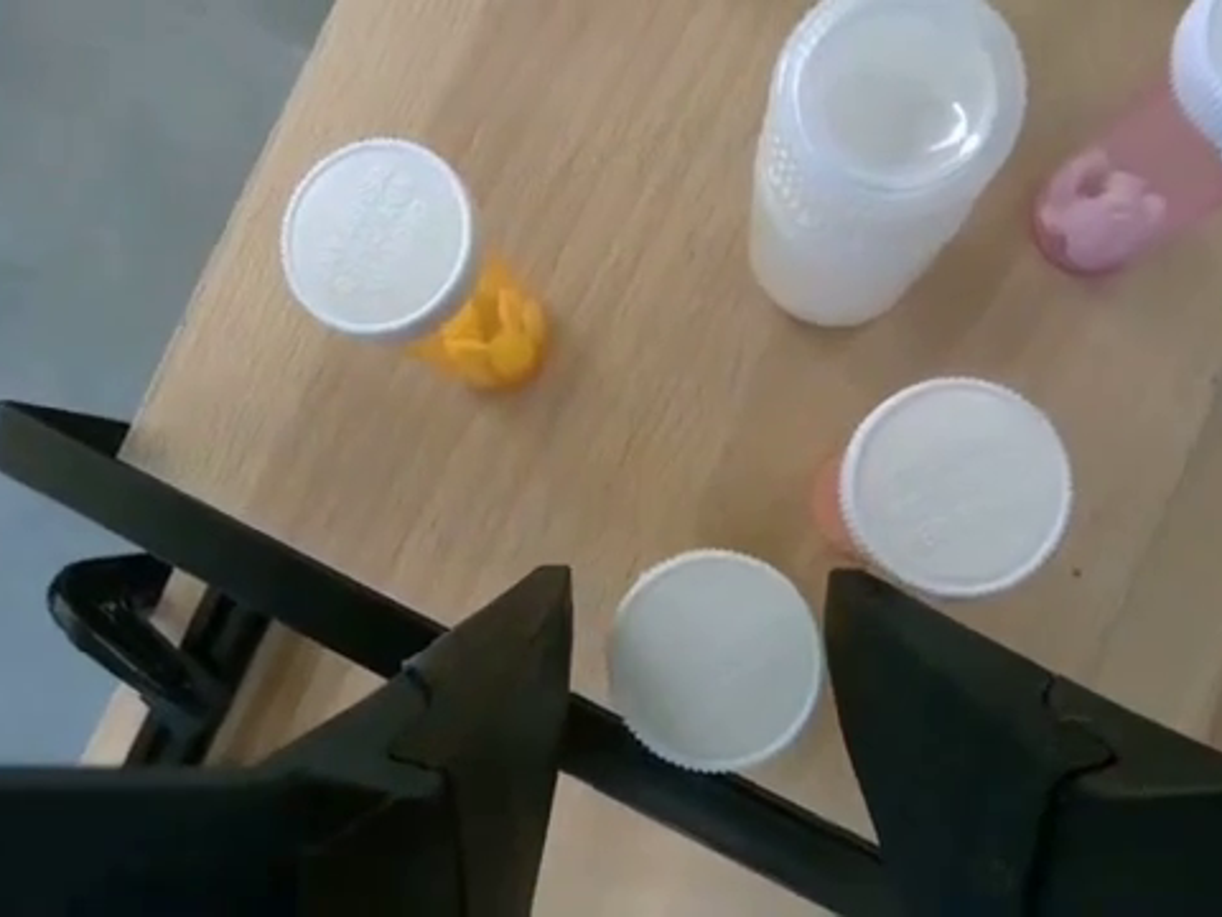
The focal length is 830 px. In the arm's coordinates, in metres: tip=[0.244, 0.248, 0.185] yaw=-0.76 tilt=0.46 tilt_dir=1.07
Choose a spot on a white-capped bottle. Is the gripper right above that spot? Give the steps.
White-capped bottle: pixel (709, 655)
Going straight down, the gripper lands at: (715, 609)
Offset right in the picture ≈ -0.001 m
Offset up in the picture ≈ -0.005 m
Picture right, in the arm's axes = (cos(yaw), sin(yaw)) = (cos(-0.76), sin(-0.76)) = (0.725, -0.689)
Picture up, in the arm's axes = (-sin(yaw), cos(yaw)) = (0.689, 0.725)
Move = offset right × picture right + offset up × picture up = -0.001 × (0.725, -0.689) + (-0.005) × (0.689, 0.725) = (-0.004, -0.003) m
Target = tip + move = (0.244, 0.248) + (-0.004, -0.003) = (0.240, 0.245) m
Length of the move = √((-0.004)² + (-0.003)²) = 0.005 m
Lined up (within 0.02 m)? 0.005 < 0.02, so yes
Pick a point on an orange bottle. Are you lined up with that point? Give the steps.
Orange bottle: pixel (403, 250)
Going straight down, the gripper lands at: (715, 609)
Offset right in the picture ≈ -0.041 m
Offset up in the picture ≈ 0.048 m
Picture right, in the arm's axes = (cos(yaw), sin(yaw)) = (cos(-0.76), sin(-0.76)) = (0.725, -0.689)
Picture up, in the arm's axes = (-sin(yaw), cos(yaw)) = (0.689, 0.725)
Move = offset right × picture right + offset up × picture up = -0.041 × (0.725, -0.689) + 0.048 × (0.689, 0.725) = (0.003, 0.063) m
Target = tip + move = (0.244, 0.248) + (0.003, 0.063) = (0.247, 0.311) m
Length of the move = √(0.003² + 0.063²) = 0.063 m
Lined up (within 0.02 m)? 0.063 ≥ 0.02, so no
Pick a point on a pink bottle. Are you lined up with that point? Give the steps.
Pink bottle: pixel (1164, 169)
Going straight down, the gripper lands at: (715, 609)
Offset right in the picture ≈ 0.067 m
Offset up in the picture ≈ 0.064 m
Picture right, in the arm's axes = (cos(yaw), sin(yaw)) = (cos(-0.76), sin(-0.76)) = (0.725, -0.689)
Picture up, in the arm's axes = (-sin(yaw), cos(yaw)) = (0.689, 0.725)
Move = offset right × picture right + offset up × picture up = 0.067 × (0.725, -0.689) + 0.064 × (0.689, 0.725) = (0.093, 0.000) m
Target = tip + move = (0.244, 0.248) + (0.093, 0.000) = (0.337, 0.248) m
Length of the move = √(0.093² + 0.000²) = 0.093 m
Lined up (within 0.02 m)? 0.093 ≥ 0.02, so no
